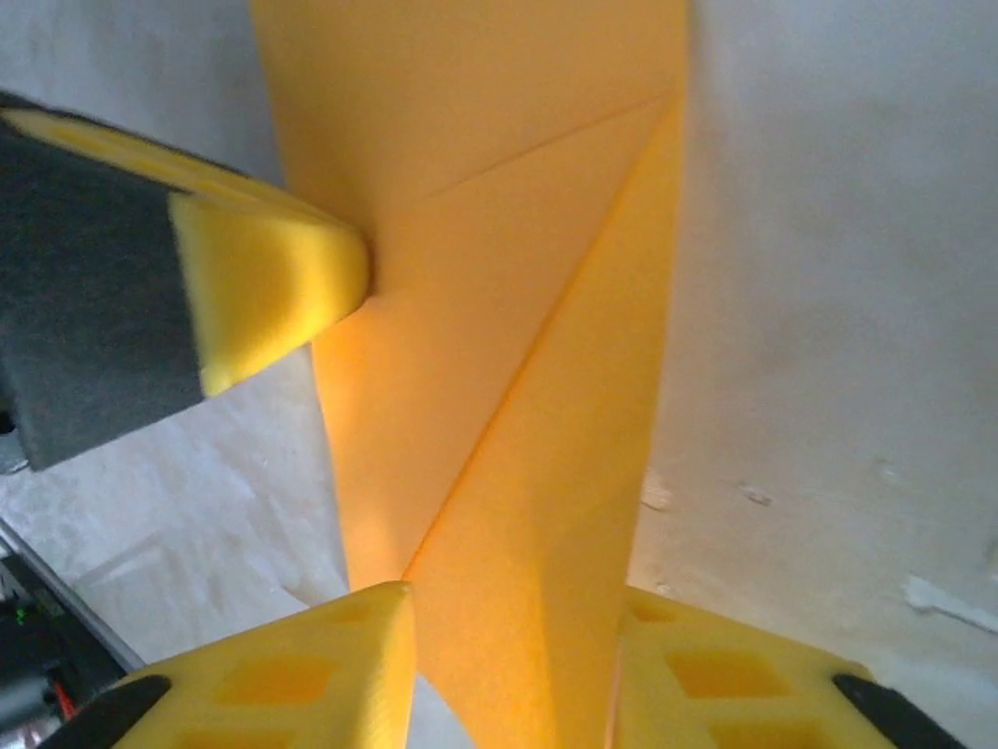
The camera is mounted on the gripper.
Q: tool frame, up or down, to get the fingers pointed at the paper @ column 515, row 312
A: Up.
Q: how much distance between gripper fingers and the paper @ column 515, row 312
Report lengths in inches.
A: About 2.0 inches.
